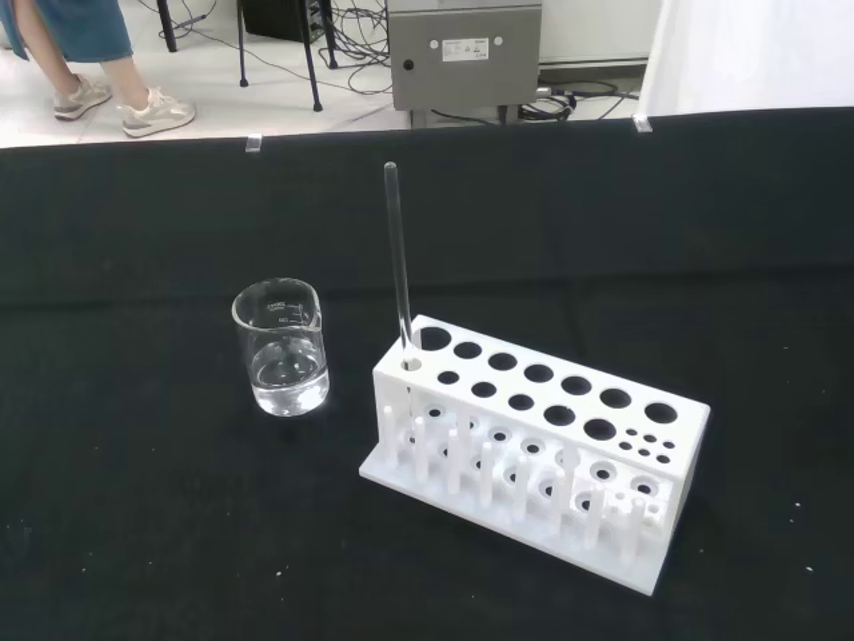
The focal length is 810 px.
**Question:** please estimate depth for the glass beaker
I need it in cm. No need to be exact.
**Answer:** Approximately 69 cm.

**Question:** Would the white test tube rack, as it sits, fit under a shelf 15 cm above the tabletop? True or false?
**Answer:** True.

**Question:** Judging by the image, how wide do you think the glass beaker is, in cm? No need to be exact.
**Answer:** Approximately 6 cm.

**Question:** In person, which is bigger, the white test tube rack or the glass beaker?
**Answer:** The white test tube rack.

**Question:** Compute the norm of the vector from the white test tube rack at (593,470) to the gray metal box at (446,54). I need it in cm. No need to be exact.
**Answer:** Approximately 209 cm.

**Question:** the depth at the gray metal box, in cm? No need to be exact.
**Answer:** Approximately 244 cm.

